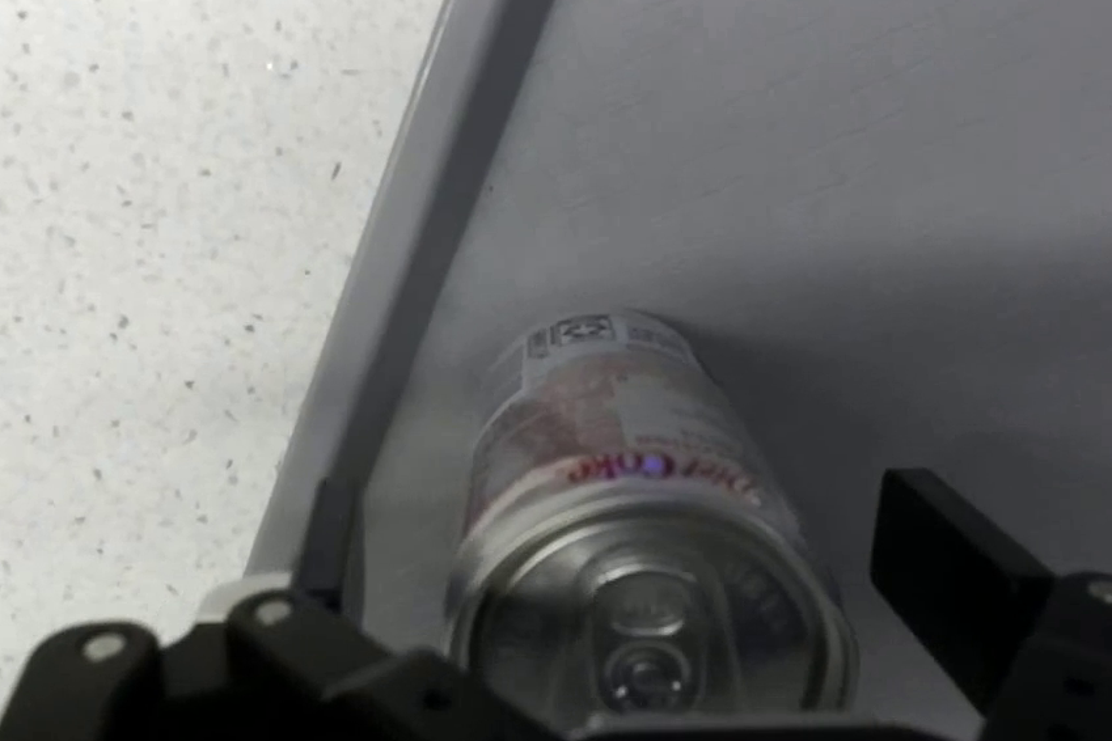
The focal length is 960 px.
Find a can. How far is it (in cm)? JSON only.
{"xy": [642, 508], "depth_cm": 12.5}
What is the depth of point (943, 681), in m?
0.242
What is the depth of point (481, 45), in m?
0.190
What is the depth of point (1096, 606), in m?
0.109
